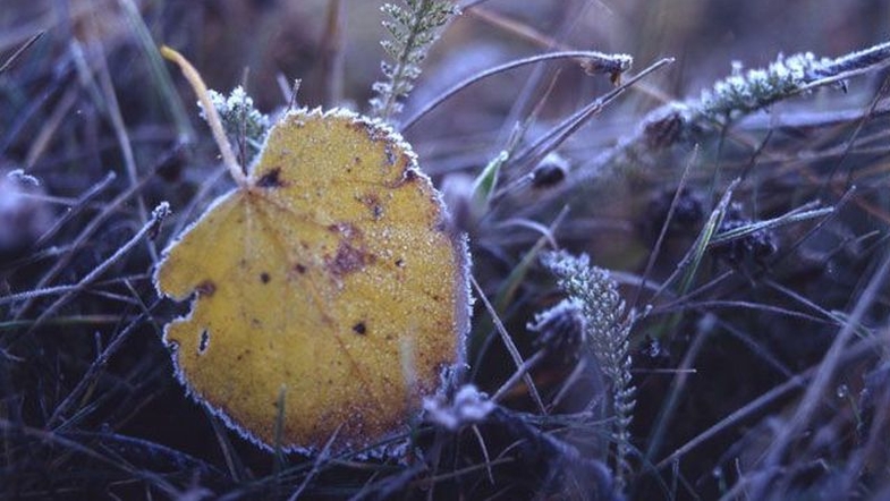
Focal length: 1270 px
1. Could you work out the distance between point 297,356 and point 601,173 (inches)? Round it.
4
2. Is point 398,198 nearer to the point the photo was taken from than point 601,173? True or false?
True.
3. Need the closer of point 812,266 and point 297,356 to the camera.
point 297,356
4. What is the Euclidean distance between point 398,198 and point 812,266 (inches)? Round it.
4
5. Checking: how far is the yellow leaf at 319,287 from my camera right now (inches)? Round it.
8
